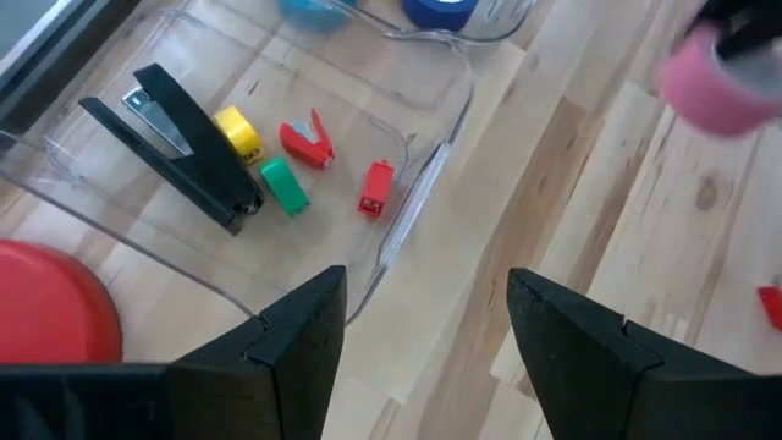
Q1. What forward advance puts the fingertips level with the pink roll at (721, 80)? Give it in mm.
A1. 111 mm ahead.

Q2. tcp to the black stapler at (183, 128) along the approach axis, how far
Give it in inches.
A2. 6.4 in or so.

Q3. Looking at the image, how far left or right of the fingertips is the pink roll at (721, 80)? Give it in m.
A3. Best guess: 0.152 m right.

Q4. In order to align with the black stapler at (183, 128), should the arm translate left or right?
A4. Left, as far as I can tell.

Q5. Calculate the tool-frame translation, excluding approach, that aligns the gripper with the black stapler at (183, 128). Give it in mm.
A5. The gripper should go 146 mm left and 26 mm up.

